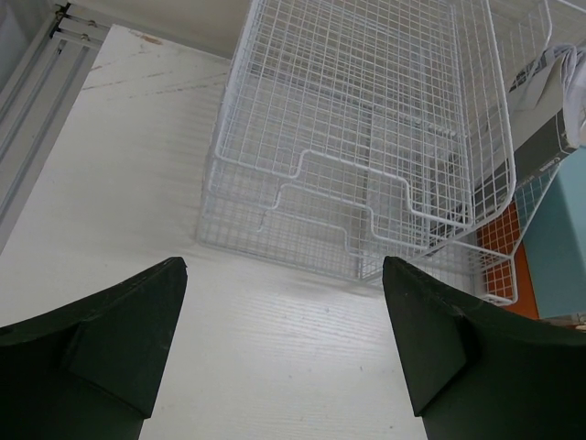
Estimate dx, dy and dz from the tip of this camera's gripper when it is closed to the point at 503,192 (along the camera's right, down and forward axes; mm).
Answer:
(182, -44, 152)

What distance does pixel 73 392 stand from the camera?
7.5 centimetres

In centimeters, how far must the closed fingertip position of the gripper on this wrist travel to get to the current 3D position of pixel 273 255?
31.1

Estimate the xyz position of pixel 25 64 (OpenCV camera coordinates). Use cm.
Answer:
(-36.7, -21.7, 48.1)

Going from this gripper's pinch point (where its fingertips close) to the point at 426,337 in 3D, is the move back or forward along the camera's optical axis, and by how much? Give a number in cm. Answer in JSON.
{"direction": "back", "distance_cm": 5.0}

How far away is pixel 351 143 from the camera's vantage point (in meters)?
0.561

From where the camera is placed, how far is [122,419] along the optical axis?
9.6 cm

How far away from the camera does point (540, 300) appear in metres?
0.442

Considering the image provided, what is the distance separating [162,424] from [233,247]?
8.02 inches

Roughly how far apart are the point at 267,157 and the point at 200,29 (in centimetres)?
23.1

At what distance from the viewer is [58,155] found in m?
0.429

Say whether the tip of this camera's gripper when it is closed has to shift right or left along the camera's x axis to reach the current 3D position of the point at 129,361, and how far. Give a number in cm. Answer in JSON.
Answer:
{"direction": "left", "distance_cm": 4.1}

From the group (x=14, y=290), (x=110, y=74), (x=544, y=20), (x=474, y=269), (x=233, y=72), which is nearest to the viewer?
(x=233, y=72)

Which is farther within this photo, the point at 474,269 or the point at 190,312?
the point at 474,269

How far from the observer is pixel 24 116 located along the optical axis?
450 millimetres

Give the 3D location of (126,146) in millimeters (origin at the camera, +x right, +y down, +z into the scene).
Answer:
(-217, -101, 458)

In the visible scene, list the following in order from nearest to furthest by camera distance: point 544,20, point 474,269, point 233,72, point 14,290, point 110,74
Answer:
point 233,72 → point 14,290 → point 544,20 → point 110,74 → point 474,269

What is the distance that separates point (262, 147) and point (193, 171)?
105mm

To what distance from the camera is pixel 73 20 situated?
527mm

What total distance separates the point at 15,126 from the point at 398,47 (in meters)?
0.517

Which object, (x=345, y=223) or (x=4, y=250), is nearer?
(x=4, y=250)

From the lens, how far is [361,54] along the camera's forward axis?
1.739 feet

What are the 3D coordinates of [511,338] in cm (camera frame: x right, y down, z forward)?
(3.8, 2.0, 6.2)

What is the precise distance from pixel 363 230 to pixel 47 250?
0.388m

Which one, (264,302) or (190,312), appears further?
(264,302)

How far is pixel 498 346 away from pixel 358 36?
20.79 inches

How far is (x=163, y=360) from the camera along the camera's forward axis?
0.126 m
